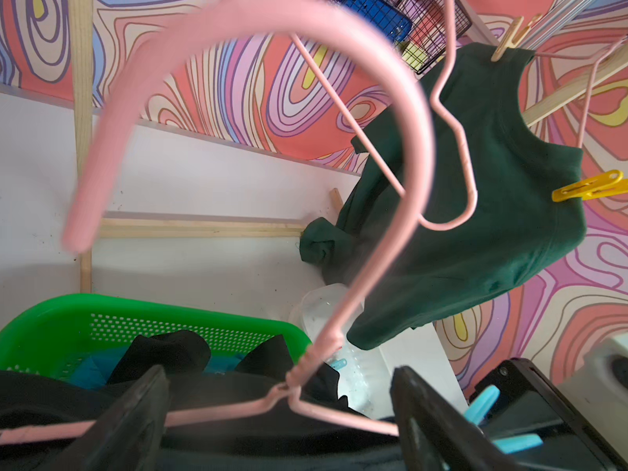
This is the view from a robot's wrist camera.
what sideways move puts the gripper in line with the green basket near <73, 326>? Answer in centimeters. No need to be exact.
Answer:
23 centimeters to the left.
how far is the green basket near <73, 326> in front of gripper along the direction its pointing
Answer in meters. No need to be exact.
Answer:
0.15 meters.
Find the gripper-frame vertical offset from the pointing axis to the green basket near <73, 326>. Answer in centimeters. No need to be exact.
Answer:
13 centimeters down.
